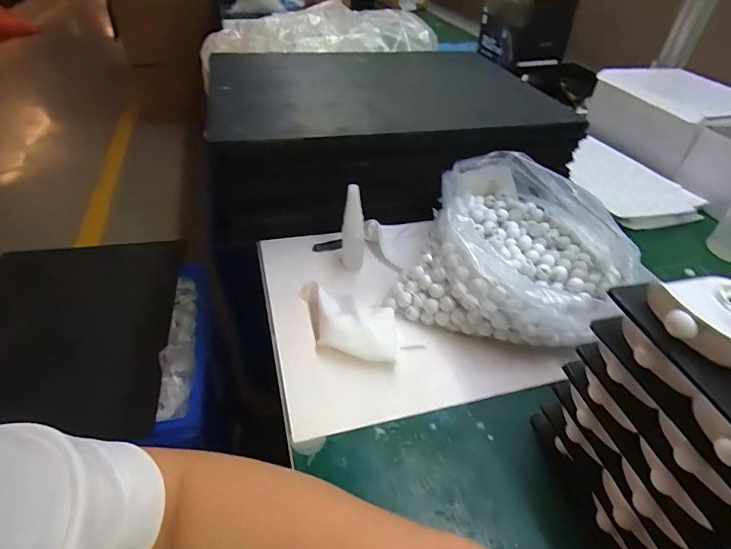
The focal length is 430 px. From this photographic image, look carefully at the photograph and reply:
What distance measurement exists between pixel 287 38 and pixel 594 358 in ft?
3.10

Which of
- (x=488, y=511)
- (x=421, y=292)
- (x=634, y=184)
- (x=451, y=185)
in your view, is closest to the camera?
(x=488, y=511)

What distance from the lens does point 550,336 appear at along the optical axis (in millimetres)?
419

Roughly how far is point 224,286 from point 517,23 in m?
1.05

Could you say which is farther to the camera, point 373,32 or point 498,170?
point 373,32

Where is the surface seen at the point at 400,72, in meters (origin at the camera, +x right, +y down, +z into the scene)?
(0.064, -0.369, 0.775)

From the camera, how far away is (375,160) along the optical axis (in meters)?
0.53

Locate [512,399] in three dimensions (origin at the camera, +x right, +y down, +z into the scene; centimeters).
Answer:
(13.8, 11.7, 39.9)

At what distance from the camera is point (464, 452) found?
1.180 feet

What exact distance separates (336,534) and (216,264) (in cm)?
77.5

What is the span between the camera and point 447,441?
0.36 meters

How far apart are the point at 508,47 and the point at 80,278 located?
119.7 cm

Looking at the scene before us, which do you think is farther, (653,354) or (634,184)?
(634,184)

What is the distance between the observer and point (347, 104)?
567mm

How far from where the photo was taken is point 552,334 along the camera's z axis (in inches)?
16.56

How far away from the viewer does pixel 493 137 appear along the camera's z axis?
1.820ft

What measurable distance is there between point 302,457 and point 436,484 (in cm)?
10.9

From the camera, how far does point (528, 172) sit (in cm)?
52.4

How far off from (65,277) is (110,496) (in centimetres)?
82.5

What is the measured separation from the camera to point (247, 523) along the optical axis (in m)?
0.26

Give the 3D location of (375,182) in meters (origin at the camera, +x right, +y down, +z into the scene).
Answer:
(0.013, -0.119, 0.551)

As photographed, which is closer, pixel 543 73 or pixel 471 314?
pixel 471 314

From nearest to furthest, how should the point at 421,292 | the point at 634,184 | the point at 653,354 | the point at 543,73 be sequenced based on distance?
the point at 653,354, the point at 421,292, the point at 634,184, the point at 543,73
